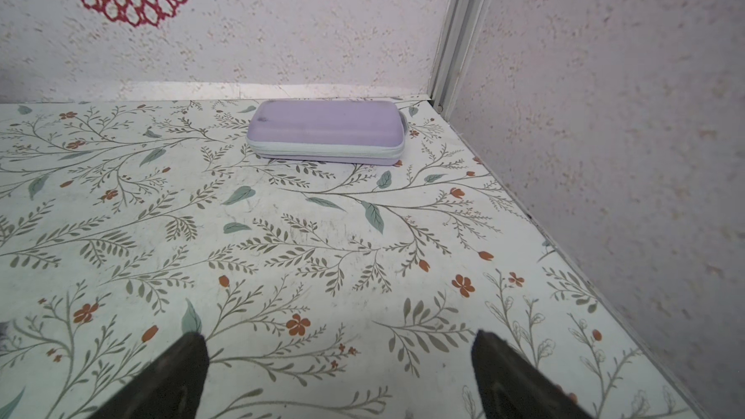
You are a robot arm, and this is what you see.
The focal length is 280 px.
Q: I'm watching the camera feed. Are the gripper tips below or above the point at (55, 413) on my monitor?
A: above
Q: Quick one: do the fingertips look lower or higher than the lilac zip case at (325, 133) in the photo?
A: lower
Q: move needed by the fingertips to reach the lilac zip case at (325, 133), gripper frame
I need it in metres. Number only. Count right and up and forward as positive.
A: [-0.02, +0.00, +0.25]
